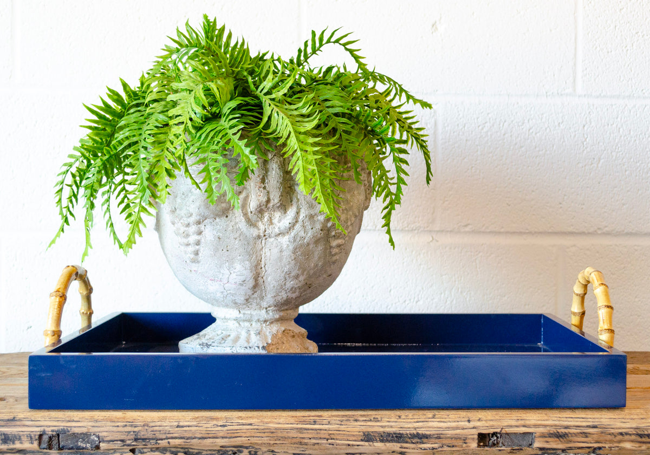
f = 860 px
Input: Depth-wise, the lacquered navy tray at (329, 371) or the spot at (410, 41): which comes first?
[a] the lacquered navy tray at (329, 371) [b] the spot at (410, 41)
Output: a
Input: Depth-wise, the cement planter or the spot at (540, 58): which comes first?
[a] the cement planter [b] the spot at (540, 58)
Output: a
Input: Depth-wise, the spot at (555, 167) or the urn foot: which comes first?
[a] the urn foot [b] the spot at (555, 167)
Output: a
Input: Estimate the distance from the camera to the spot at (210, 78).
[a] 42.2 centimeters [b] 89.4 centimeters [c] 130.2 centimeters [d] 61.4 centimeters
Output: b
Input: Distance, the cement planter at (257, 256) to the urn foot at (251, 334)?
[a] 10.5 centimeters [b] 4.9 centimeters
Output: a
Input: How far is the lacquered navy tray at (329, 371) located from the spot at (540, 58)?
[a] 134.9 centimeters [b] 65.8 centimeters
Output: b
